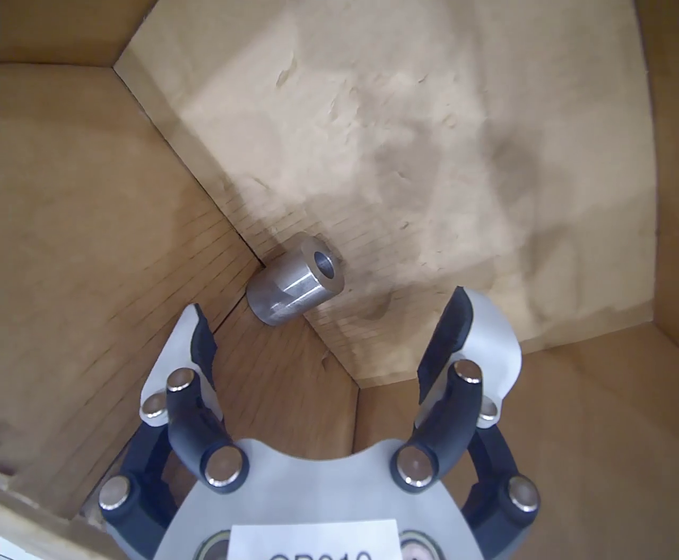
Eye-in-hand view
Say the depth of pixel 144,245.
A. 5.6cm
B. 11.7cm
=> B.
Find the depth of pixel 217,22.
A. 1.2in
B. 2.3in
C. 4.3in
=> C.
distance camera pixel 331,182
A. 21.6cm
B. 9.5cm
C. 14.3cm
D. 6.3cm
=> C.
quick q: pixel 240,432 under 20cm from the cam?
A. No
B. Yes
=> B.
